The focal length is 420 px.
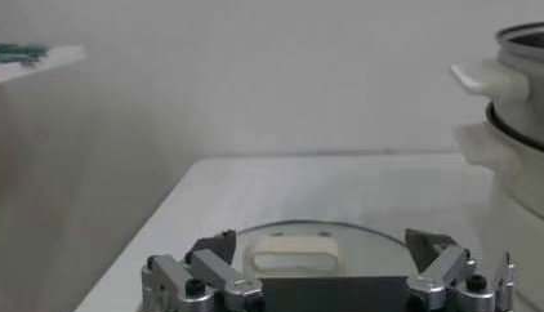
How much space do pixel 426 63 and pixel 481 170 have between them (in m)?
0.179

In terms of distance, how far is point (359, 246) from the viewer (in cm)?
45.4

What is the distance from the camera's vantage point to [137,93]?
715mm

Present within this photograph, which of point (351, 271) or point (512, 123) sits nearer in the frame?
point (512, 123)

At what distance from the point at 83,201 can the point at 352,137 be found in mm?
506

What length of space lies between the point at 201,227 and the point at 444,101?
0.412 meters

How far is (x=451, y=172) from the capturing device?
603mm

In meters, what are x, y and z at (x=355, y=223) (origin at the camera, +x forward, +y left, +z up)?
(0.503, -0.100, -0.080)

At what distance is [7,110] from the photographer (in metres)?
0.758

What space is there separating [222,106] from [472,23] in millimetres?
406

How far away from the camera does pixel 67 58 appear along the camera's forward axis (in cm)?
57.6

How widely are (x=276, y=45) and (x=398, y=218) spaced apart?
0.322 meters

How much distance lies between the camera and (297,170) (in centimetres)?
65.7

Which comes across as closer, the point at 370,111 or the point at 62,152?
the point at 370,111

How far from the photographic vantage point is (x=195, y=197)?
0.604 metres

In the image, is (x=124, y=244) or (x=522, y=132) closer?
(x=522, y=132)

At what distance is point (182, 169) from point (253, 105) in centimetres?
17.6

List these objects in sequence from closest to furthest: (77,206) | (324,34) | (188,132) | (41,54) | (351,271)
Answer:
(351,271), (41,54), (324,34), (188,132), (77,206)

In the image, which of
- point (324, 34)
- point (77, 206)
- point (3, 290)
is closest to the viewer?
point (324, 34)

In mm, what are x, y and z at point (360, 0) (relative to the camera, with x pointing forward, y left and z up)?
(608, -131, 229)

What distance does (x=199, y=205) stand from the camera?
583 mm

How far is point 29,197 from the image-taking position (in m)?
0.817

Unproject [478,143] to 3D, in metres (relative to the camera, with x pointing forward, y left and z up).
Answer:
(0.356, -0.180, 0.011)
